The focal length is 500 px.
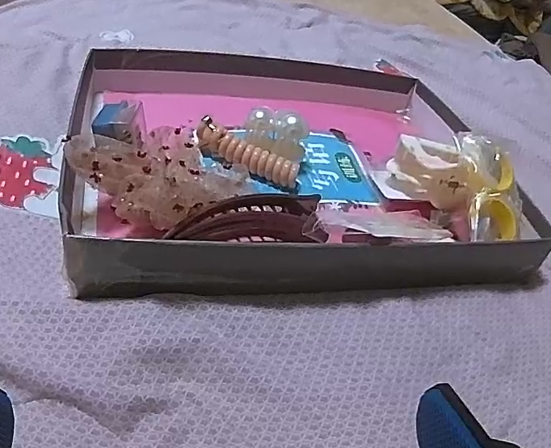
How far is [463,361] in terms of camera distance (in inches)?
9.87

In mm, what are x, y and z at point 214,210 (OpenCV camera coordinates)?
(-30, -7, 248)

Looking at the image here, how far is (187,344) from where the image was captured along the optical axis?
219mm

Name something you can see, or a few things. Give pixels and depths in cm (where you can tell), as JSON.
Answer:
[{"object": "beige spotted scrunchie", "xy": [139, 170], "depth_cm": 25.7}, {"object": "blue card", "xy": [334, 178], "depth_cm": 35.3}, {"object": "shallow dark box", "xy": [294, 271], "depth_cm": 24.8}, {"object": "orange spiral hair tie", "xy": [262, 155]}, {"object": "dark red headband", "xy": [237, 218], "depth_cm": 25.5}]

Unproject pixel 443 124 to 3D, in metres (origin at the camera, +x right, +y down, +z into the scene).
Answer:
(0.153, -0.091, 0.428)

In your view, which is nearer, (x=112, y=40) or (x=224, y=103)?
(x=224, y=103)

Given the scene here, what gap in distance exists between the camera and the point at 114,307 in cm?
22.3

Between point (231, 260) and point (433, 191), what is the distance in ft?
0.549

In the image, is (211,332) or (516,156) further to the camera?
(516,156)

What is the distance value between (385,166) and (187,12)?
333 millimetres

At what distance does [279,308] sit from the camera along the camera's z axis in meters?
0.249

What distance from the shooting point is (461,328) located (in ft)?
0.881

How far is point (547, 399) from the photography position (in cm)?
24.4

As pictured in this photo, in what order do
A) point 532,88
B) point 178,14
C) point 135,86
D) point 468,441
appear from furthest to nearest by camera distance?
point 532,88 → point 178,14 → point 135,86 → point 468,441

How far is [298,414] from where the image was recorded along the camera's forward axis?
0.208 m

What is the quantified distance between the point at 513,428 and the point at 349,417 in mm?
97

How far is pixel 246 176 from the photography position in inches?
10.95

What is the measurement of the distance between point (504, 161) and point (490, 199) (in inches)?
1.42
